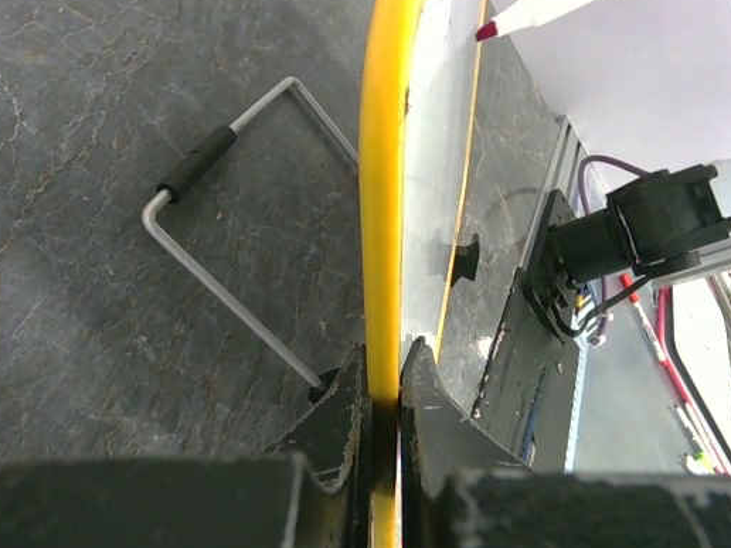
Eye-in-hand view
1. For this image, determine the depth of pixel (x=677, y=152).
around 29.6 inches
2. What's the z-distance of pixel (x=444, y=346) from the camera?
around 14.2 inches
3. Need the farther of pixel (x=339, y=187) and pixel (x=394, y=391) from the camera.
pixel (x=339, y=187)
